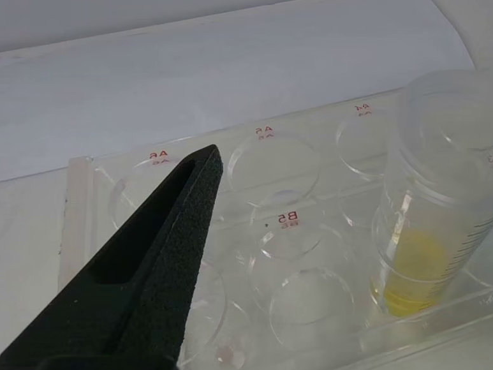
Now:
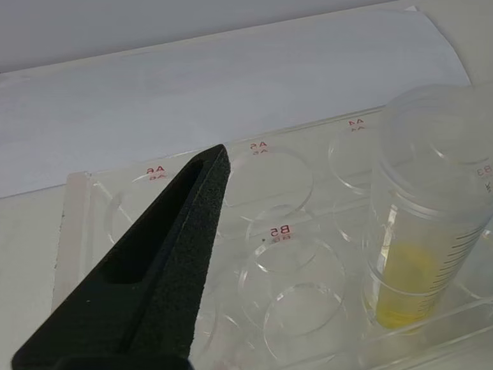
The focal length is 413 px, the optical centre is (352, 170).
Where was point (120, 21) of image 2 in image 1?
[118, 1]
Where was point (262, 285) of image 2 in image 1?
[267, 271]
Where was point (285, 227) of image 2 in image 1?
[292, 213]
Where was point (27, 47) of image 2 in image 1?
[23, 28]
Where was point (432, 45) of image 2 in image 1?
[437, 29]
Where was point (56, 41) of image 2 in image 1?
[52, 21]
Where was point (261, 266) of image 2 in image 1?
[265, 252]
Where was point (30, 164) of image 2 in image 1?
[30, 148]
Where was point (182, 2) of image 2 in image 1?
out of view
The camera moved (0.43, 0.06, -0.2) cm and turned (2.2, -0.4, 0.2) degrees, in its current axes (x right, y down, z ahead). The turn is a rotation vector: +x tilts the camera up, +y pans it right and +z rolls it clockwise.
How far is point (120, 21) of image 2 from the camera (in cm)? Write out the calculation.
In image 1: (118, 1)
Lens distortion: small
With the camera's turn undone = (118, 1) rotated by (-2.2, 0.4, -0.2) degrees = (125, 21)
Disparity in x = 125 − 120 = 5 px, too small to triangulate
Depth by eye ≈ 28.6 cm
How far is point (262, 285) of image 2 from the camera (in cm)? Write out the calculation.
In image 1: (267, 271)
Lens distortion: small
With the camera's turn undone = (267, 271) rotated by (-2.2, 0.4, -0.2) degrees = (270, 288)
Disparity in x = 270 − 262 = 8 px, too small to triangulate
Depth by eye ≈ 19.4 cm
